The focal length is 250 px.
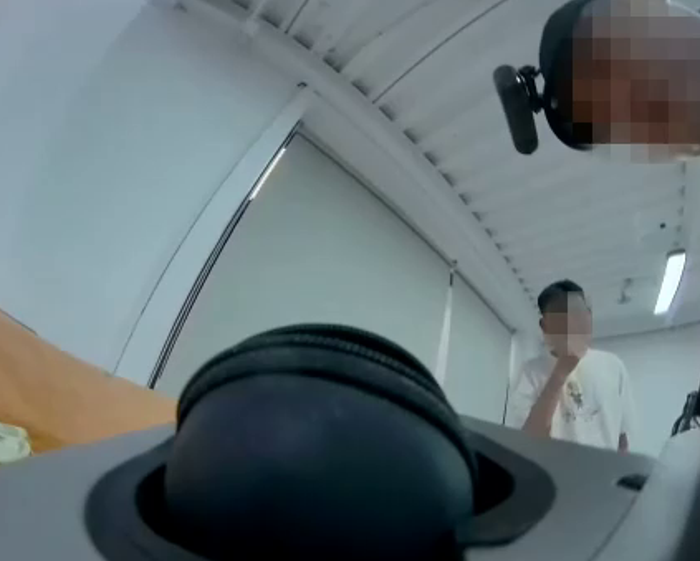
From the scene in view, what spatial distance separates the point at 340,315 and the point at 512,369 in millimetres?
2951

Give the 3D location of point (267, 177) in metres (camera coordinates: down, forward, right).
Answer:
(-0.533, 1.193, -0.417)

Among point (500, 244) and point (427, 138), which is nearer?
point (427, 138)

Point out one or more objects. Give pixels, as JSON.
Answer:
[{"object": "black glasses case", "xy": [316, 480]}]

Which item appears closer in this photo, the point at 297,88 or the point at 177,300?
the point at 177,300

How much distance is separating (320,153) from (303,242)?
0.686 m

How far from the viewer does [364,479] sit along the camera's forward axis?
0.198 ft

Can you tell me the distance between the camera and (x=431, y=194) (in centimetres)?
178.6

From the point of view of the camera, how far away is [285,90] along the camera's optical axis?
47.39 inches

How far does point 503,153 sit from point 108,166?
222.5 centimetres

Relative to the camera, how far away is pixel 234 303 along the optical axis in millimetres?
927

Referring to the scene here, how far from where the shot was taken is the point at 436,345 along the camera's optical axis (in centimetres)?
184.6

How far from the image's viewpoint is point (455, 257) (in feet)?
7.438

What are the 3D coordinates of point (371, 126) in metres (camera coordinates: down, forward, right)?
(-0.974, 1.452, 0.148)

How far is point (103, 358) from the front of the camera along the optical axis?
0.477 m

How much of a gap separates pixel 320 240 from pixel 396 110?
108.6 cm

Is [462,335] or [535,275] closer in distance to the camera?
[462,335]

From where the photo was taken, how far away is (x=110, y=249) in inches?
21.78
